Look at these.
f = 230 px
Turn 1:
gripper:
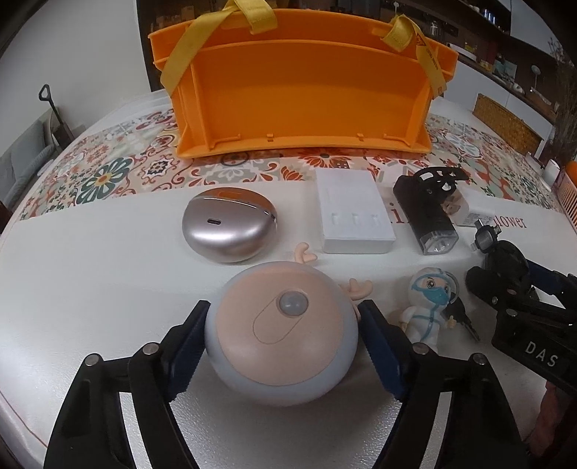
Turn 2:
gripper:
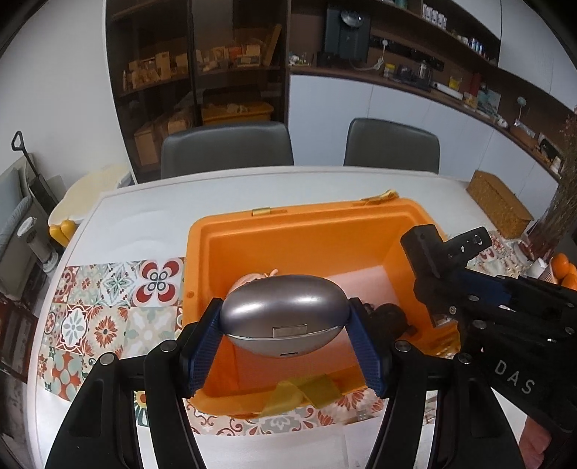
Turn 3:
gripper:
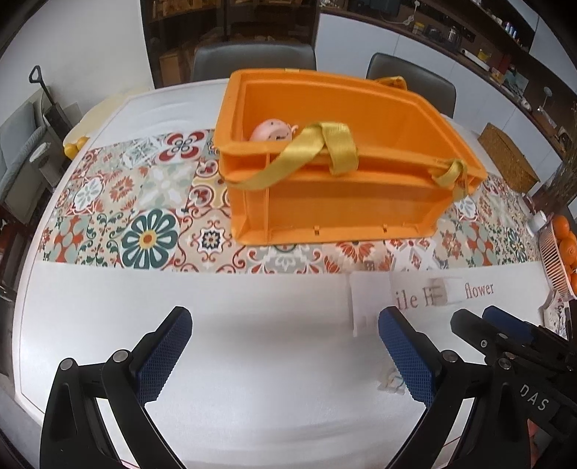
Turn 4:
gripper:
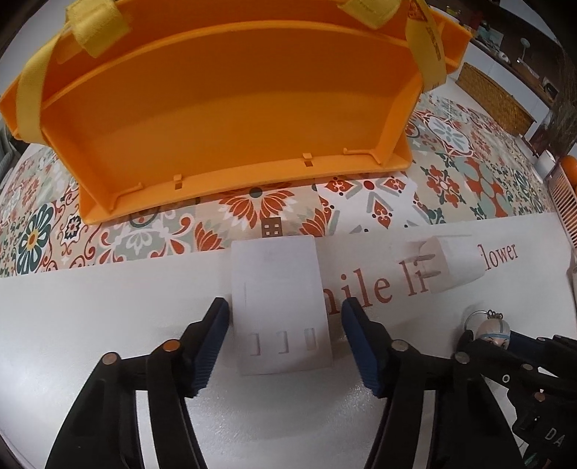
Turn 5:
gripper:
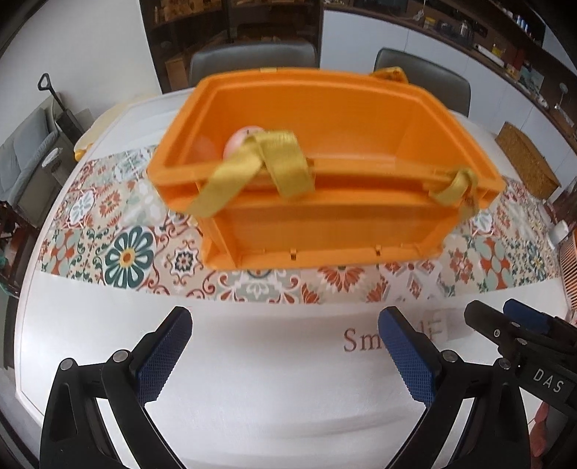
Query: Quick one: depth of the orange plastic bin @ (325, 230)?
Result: about 8.0 inches
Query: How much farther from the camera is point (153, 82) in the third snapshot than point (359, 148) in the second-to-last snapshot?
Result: 27.9 inches
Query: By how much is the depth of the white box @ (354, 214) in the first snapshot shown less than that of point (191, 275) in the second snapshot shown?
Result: 1.5 inches
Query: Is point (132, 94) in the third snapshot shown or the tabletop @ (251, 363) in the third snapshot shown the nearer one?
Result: the tabletop @ (251, 363) in the third snapshot shown
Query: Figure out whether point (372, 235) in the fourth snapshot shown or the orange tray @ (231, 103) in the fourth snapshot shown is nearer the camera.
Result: the orange tray @ (231, 103) in the fourth snapshot shown
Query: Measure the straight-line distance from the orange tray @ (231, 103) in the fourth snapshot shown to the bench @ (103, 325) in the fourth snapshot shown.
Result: about 6.5 inches
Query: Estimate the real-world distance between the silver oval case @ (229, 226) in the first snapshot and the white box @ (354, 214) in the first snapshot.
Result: about 3.2 inches
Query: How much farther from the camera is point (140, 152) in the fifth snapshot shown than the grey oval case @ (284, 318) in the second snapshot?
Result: 10.9 inches
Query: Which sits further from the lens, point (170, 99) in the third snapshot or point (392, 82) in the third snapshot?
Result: point (170, 99) in the third snapshot
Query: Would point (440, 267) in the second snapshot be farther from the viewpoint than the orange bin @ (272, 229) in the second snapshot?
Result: no
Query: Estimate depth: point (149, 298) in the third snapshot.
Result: about 8.8 inches
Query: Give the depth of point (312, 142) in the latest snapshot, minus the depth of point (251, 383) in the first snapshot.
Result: 8.9 inches
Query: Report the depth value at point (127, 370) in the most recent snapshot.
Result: about 2.1 inches
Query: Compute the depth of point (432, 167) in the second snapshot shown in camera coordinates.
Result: about 26.7 inches
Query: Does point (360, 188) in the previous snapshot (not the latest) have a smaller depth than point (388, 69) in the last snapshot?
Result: yes
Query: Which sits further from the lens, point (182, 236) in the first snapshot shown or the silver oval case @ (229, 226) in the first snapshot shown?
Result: point (182, 236) in the first snapshot shown
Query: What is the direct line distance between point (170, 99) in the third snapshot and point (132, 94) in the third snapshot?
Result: about 42.7 inches
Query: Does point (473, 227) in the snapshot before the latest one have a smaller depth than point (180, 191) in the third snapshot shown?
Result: yes
